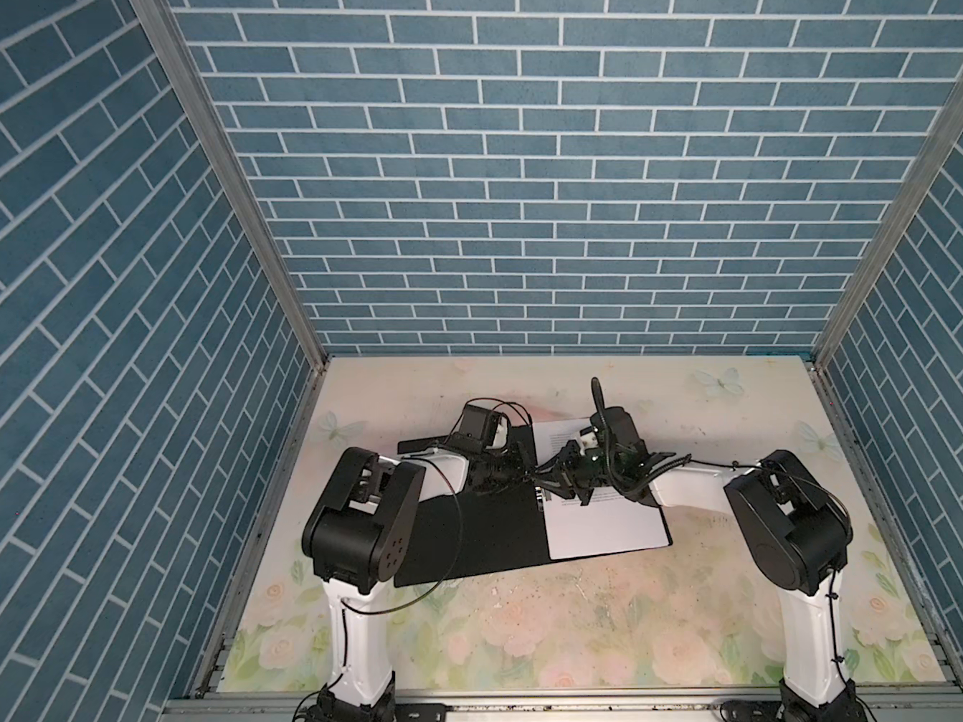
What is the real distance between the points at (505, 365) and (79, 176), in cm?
77.8
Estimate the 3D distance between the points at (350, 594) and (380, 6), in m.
0.79
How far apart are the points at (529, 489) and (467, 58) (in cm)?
70.9
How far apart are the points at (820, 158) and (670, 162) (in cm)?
26.2
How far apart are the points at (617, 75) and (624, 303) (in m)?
0.46
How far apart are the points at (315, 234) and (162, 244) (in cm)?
29.7
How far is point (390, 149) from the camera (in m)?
0.91
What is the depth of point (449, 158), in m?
0.92
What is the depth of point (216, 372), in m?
0.90
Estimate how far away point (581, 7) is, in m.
0.75
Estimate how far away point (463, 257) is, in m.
1.07
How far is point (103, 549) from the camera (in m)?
0.67
